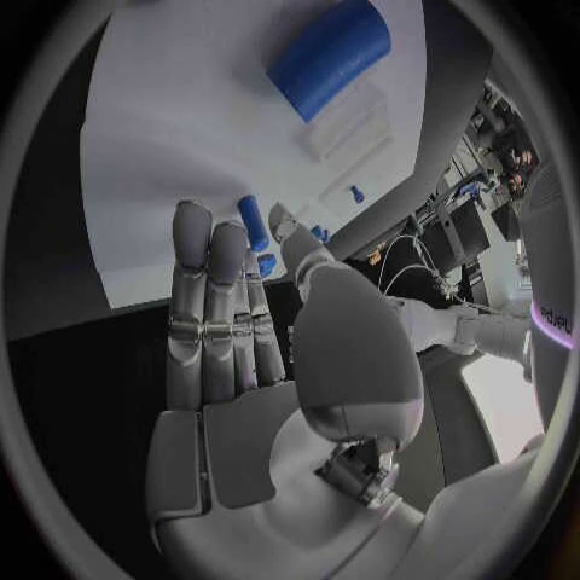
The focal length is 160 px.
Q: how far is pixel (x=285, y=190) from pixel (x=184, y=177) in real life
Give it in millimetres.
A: approximately 100 mm
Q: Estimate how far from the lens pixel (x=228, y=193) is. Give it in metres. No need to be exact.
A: approximately 0.13 m
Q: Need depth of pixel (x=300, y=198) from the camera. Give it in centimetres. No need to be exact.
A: approximately 18 cm
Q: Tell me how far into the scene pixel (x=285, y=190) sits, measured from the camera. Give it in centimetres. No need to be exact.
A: approximately 16 cm
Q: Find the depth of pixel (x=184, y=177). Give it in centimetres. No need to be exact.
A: approximately 9 cm
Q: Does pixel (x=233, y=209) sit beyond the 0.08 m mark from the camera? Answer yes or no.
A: yes
